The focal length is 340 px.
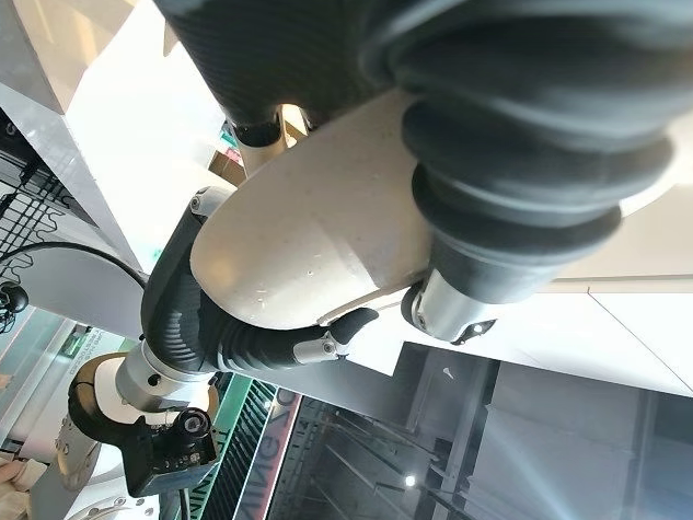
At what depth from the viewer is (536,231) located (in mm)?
64

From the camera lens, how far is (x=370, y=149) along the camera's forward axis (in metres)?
0.094

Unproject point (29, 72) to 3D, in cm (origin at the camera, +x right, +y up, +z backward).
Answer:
(-15.0, 8.8, -16.9)

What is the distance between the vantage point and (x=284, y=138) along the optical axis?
124mm

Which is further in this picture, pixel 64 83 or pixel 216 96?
pixel 64 83

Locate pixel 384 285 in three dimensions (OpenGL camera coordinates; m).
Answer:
(0.012, -0.008, -0.108)

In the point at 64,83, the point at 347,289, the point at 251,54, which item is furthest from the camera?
the point at 64,83

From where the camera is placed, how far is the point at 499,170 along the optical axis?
0.178ft

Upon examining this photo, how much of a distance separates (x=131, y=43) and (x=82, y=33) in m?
0.044

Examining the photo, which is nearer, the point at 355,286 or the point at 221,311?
the point at 355,286

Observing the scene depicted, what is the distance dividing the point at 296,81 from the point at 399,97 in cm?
2.6

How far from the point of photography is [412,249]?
10.0 centimetres

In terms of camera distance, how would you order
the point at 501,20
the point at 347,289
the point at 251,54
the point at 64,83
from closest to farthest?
the point at 501,20 < the point at 251,54 < the point at 347,289 < the point at 64,83

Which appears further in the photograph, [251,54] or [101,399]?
[101,399]

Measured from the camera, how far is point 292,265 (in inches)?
4.16

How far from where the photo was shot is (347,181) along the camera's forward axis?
10.3 cm

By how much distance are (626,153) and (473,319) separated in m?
0.053

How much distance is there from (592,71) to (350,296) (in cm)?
7.7

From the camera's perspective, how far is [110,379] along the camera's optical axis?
250 mm

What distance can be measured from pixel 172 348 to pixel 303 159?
0.166 m

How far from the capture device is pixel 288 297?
0.349ft

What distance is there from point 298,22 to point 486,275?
6.2 cm

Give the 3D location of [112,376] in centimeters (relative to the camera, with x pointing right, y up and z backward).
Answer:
(-17.1, -8.5, -25.1)
